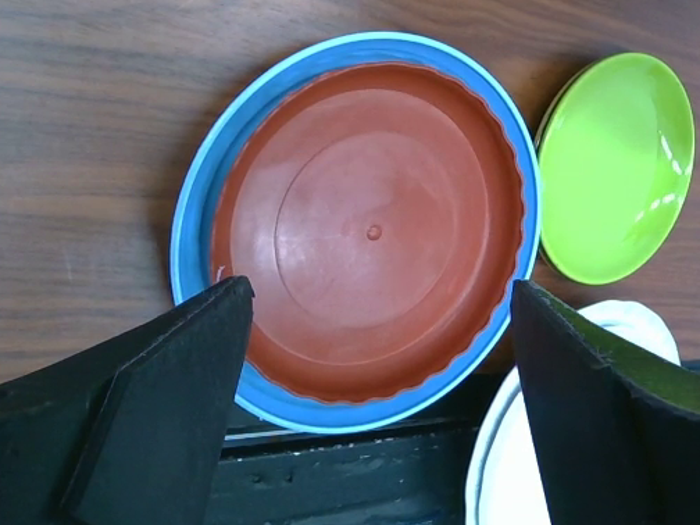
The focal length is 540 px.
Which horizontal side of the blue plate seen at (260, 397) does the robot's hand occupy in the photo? Right
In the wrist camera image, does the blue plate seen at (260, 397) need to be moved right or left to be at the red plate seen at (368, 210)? Right
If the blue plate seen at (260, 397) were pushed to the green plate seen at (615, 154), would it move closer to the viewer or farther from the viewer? Farther
